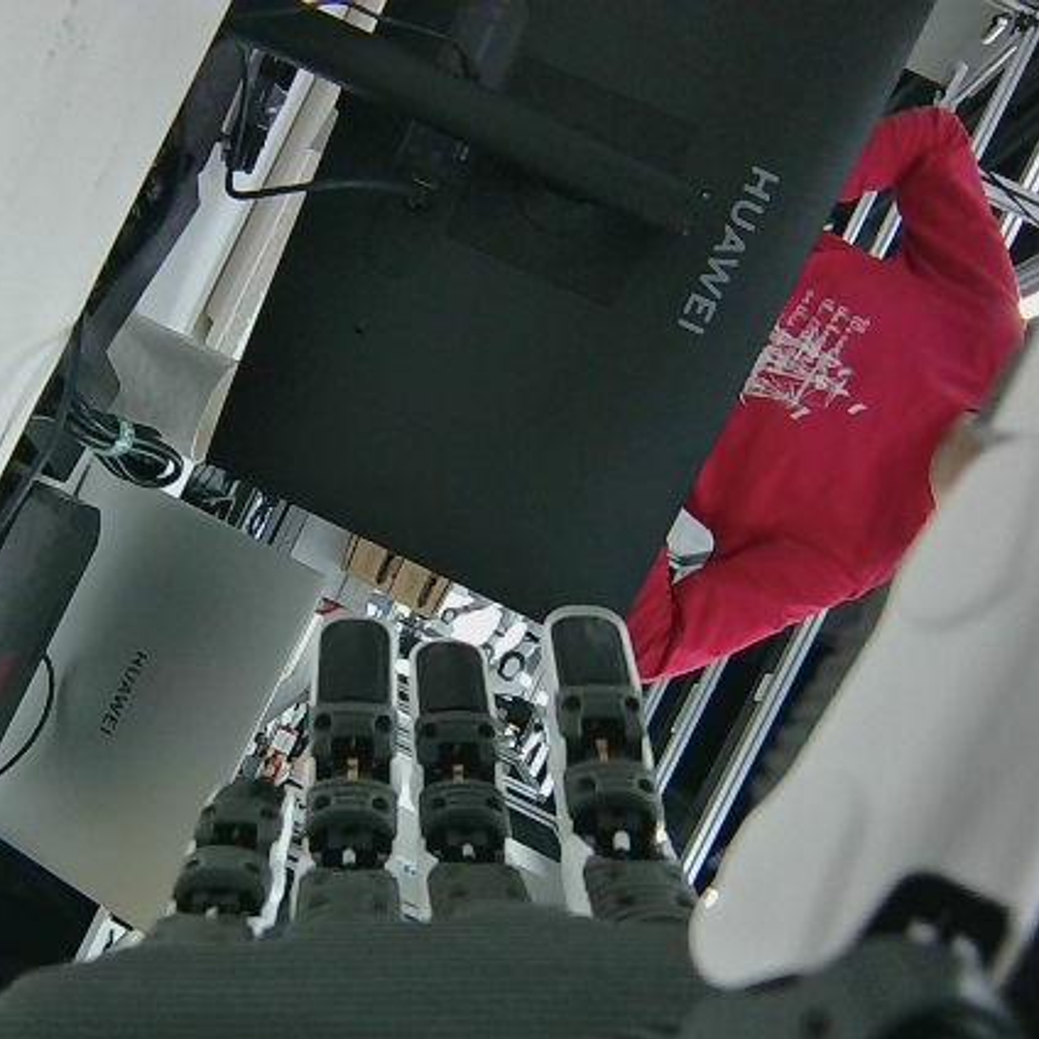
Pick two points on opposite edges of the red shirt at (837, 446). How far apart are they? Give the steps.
True size ≈ 59.7 cm
Opposite edges: (731, 654), (979, 170)
Size in pixels = √((979 − 731)² + (654 − 170)²) = 544 px
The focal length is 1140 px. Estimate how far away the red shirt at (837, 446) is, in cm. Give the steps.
Distance = focal length × true size / size in pixels = 1140 × 59.7 / 544 = 125.1 cm
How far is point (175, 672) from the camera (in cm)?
86.1
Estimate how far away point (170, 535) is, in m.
0.874
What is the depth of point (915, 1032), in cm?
6.9
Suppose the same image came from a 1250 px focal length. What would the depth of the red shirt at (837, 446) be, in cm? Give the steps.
Distance = focal length × true size / size in pixels = 1250 × 59.7 / 544 = 137.2 cm
